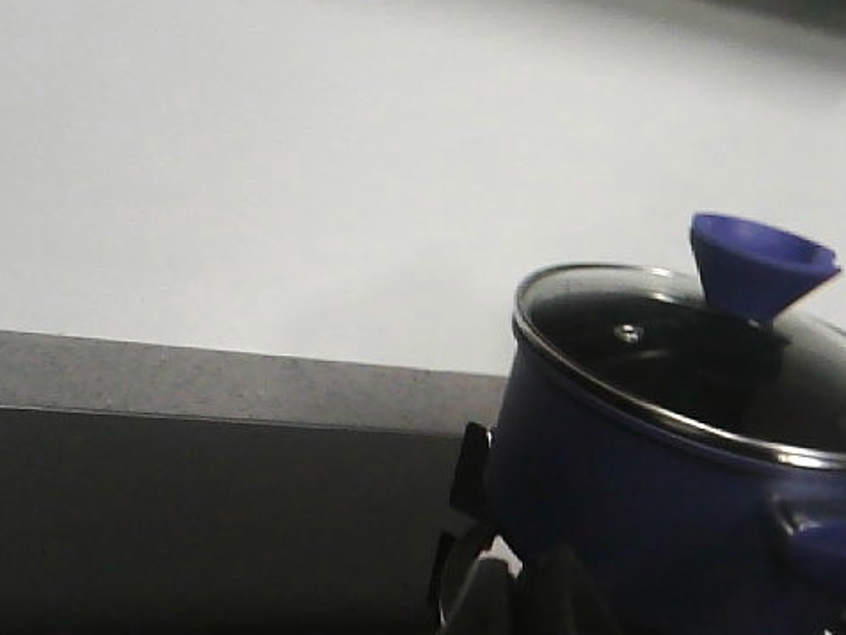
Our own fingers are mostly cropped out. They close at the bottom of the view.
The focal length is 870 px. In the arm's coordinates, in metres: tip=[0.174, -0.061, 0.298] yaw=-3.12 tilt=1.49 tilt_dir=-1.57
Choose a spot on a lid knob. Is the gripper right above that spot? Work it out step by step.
Lid knob: at (759, 269)
Where the gripper would land: below the image
Error right in the image ≈ 0.083 m
Error up in the image ≈ 0.193 m
Image right, in the arm's axes = (cos(yaw), sin(yaw)) = (cos(-3.12), sin(-3.12)) = (-1.000, -0.022)
Image up, in the arm's axes = (-sin(yaw), cos(yaw)) = (0.022, -1.000)
Move = error right × image right + error up × image up = 0.083 × (-1.000, -0.022) + 0.193 × (0.022, -1.000) = (-0.079, -0.195) m
Goal = tip + move = (0.174, -0.061) + (-0.079, -0.195) = (0.095, -0.256) m
Length of the move = √((-0.079)² + (-0.195)²) = 0.210 m
Lined up (within 0.02 m)? 0.210 ≥ 0.02, so no
